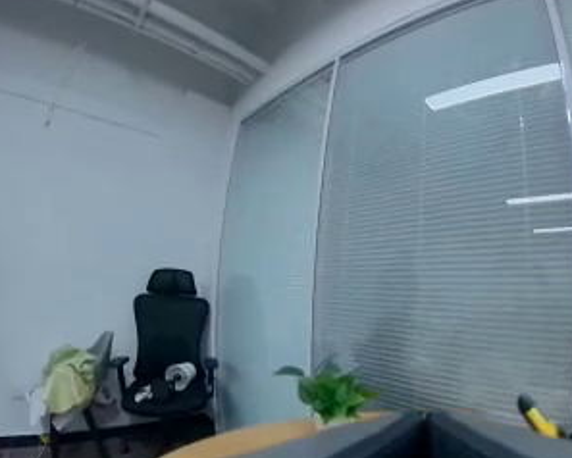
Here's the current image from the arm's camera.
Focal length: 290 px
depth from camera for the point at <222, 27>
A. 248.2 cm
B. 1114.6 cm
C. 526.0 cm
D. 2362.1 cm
A

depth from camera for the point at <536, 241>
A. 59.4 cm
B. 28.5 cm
A

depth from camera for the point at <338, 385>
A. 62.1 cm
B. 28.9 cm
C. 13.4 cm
A

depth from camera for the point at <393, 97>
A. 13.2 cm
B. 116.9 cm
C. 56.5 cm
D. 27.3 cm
B

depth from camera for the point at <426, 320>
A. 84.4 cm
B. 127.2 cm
A

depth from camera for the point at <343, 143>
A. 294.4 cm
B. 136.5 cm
B

